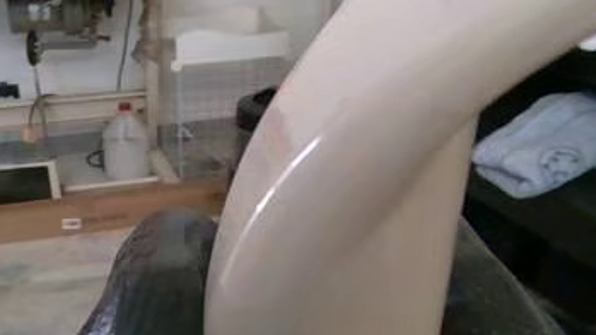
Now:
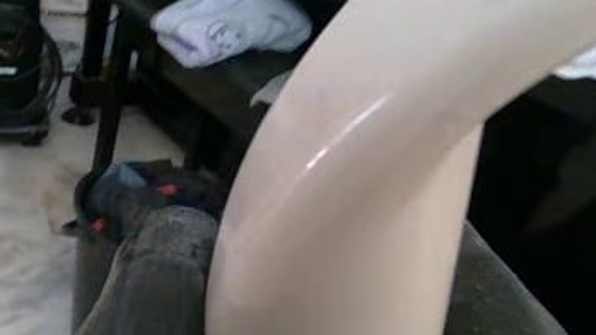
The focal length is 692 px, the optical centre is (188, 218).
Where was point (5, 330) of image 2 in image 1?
out of view
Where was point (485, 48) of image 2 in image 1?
moved
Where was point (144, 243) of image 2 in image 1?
on the gripper
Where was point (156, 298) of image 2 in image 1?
on the gripper
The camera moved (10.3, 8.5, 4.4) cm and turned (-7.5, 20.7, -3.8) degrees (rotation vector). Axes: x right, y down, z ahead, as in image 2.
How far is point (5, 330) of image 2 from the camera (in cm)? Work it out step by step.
Same point in image 1: out of view, so can't triangulate
Estimated depth ≈ 110.8 cm
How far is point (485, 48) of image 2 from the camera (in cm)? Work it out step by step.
Same point in image 1: it moved, so can't triangulate
Estimated depth ≈ 6.0 cm
